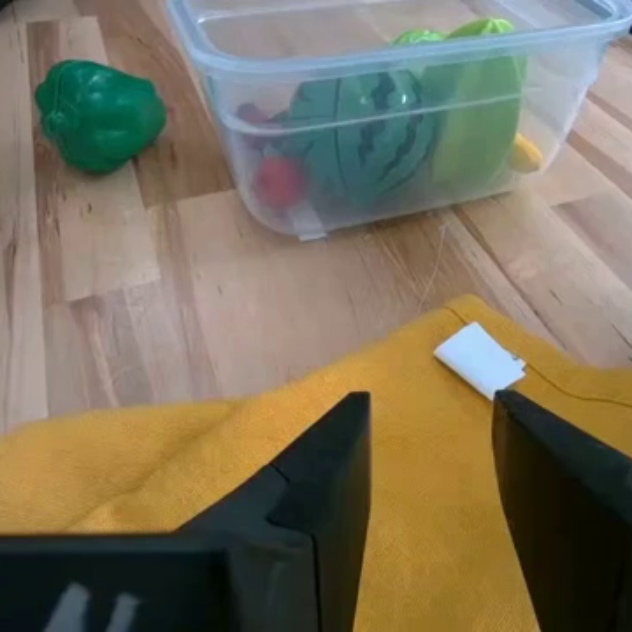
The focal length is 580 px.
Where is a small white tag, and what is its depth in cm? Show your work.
Location: (469, 351)
Endpoints: (453, 337), (510, 385)
Span in pixels = √((510 - 453)² + (385 - 337)²) = 75 px
Real span ≈ 2.4 cm
Depth = focal length · real span / span in pixels = 580 · 2.4 / 75 = 18.6 cm
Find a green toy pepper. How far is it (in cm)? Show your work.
Location: (102, 107)
Endpoints: (53, 142), (138, 77)
Span in pixels = √((138 - 53)² + (142 - 77)²) = 107 px
Real span ≈ 4.8 cm
Depth = focal length · real span / span in pixels = 580 · 4.8 / 107 = 26.0 cm
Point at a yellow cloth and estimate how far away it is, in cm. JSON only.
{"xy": [111, 471], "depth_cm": 14.9}
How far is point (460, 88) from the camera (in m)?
0.21
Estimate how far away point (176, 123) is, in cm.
30.4
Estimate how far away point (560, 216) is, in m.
0.27
